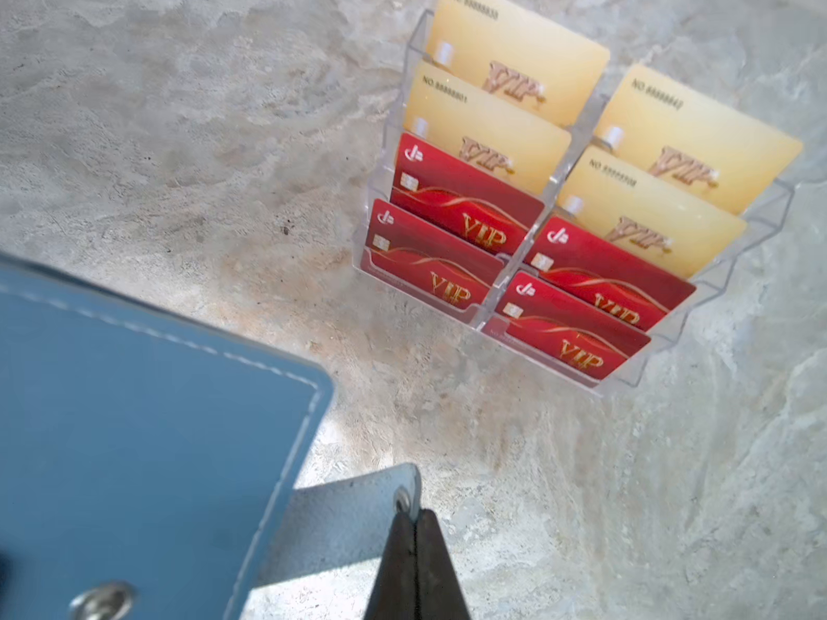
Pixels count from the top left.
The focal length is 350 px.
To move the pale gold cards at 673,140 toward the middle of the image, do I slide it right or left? left
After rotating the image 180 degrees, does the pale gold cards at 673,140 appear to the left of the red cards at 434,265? yes
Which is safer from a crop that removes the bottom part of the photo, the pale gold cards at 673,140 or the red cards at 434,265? the pale gold cards
